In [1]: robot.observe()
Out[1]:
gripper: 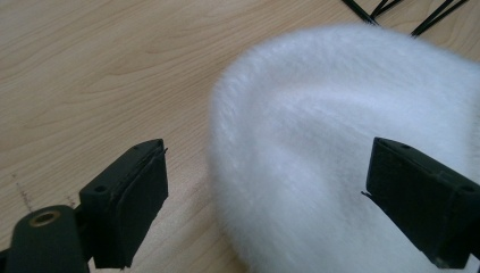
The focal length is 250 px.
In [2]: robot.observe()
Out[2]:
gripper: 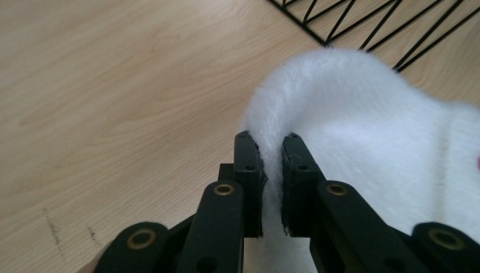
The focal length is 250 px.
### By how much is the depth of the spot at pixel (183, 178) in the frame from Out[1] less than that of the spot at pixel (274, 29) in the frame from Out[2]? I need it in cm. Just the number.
8.9

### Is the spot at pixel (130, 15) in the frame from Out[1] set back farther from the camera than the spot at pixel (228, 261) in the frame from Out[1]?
yes

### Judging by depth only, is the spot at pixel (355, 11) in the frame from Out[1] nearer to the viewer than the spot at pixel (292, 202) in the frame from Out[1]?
no

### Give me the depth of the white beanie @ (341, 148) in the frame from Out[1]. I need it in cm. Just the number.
15.4

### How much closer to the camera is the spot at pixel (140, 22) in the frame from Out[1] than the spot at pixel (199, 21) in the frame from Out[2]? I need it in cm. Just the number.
6.0

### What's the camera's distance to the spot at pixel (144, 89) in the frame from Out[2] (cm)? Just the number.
21.2

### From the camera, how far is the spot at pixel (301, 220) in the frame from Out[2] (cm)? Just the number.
8.2

